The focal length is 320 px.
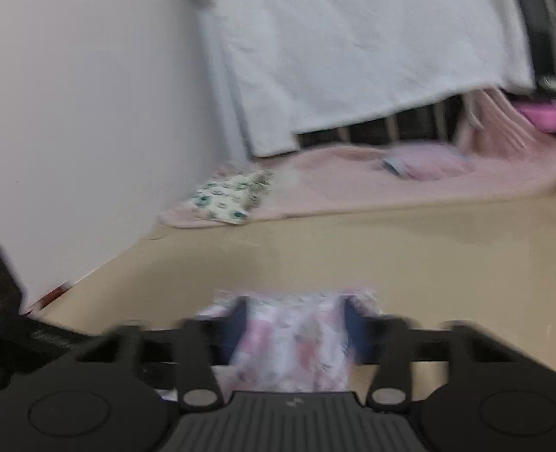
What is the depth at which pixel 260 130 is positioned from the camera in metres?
0.815

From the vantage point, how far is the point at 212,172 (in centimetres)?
95.3

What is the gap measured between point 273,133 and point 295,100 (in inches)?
4.03

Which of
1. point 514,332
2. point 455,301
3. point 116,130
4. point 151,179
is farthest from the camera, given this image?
point 151,179

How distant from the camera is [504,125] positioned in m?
0.542

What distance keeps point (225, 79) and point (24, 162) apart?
2.389ft

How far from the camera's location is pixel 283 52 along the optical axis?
72.7cm

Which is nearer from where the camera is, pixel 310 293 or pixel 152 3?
pixel 310 293

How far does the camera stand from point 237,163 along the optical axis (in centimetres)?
107.8

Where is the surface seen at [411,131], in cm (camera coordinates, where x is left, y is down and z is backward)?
(-34.9, -25.1, -77.4)

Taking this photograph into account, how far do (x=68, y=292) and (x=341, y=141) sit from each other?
743 mm

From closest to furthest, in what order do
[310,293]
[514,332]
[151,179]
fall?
[514,332] < [310,293] < [151,179]

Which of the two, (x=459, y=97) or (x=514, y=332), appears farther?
(x=459, y=97)

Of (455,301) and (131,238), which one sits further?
(131,238)

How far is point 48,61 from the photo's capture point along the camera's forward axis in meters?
0.439

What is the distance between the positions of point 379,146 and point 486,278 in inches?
24.04

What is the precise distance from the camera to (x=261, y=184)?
0.679m

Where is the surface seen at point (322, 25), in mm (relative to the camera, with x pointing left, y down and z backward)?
(-104, -492, -677)

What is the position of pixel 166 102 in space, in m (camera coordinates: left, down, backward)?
(0.297, -0.322, -0.771)

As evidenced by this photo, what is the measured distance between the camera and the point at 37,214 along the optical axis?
0.446 m

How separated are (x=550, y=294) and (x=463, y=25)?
626 mm

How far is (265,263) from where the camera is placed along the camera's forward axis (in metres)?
0.432

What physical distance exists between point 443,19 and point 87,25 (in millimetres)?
788
